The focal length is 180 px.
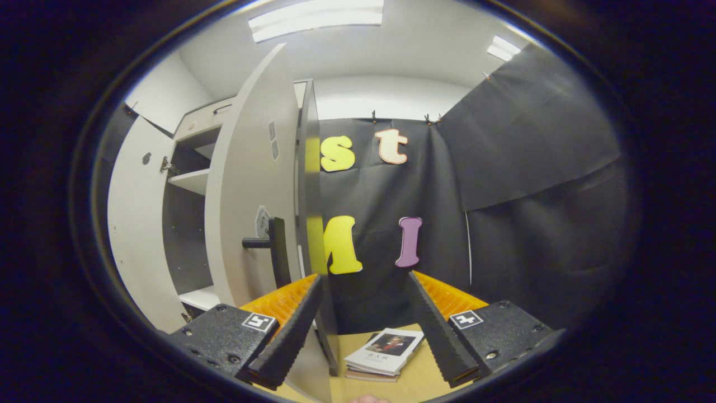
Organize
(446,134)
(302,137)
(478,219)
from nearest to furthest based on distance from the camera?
1. (302,137)
2. (478,219)
3. (446,134)

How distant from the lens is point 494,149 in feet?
2.049

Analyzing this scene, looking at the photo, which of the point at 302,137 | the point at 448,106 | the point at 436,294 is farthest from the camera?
the point at 448,106

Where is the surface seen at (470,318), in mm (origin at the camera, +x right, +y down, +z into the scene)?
(58, 66, 61)

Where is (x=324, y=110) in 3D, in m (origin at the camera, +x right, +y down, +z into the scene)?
(-0.247, -0.770, 1.097)

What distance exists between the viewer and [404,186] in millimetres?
904

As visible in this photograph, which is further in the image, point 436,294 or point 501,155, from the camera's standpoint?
point 501,155

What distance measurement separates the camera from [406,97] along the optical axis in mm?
1232

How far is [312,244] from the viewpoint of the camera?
1.254 ft

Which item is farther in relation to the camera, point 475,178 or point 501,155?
point 475,178

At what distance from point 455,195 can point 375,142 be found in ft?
1.861

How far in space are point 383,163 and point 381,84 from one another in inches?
41.63

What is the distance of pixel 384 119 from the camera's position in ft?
3.422

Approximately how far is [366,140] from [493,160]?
706 mm

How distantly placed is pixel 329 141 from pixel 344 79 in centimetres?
99.1

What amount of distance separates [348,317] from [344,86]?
74.50 inches

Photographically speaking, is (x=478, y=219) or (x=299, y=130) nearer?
(x=299, y=130)

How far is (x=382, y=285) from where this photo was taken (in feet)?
2.650

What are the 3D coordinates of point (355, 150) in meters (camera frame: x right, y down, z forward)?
(-0.018, -0.352, 0.961)

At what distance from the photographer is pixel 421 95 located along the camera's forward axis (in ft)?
4.098

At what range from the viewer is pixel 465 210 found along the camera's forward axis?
856 millimetres

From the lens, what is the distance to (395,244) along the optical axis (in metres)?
0.842

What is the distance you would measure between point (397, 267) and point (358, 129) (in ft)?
3.034
